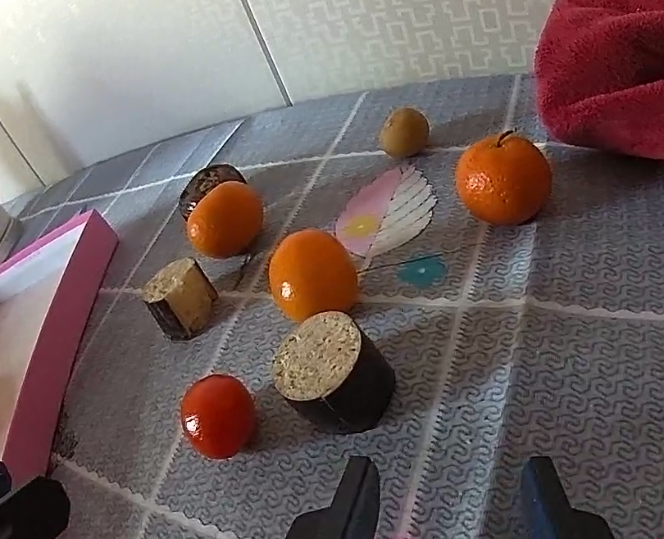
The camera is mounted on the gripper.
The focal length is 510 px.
**Distance from camera: which is greater, point (494,494) or point (515,360)?**
point (515,360)

**Distance from camera: which is greater, point (484,11) or point (522,298)?**
point (484,11)

**Distance from camera: which is greater, point (217,301) or point (652,458)?**
point (217,301)

**Tell me how far it is between point (217,301) and point (341,57). Use meters. Number only.**
0.201

